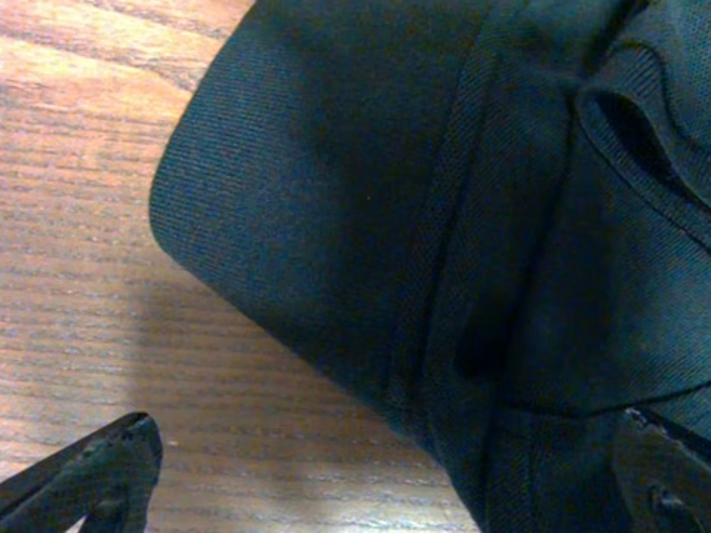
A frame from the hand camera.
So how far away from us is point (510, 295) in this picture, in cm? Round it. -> About 10 centimetres from the camera.
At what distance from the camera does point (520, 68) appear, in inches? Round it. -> About 4 inches from the camera.
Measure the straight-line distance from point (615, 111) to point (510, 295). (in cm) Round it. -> 5 centimetres or so.
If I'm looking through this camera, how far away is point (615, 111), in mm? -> The camera is 108 millimetres from point (615, 111).
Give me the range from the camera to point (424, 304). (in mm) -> Estimated at 101 millimetres.
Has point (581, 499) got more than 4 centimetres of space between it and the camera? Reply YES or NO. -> YES
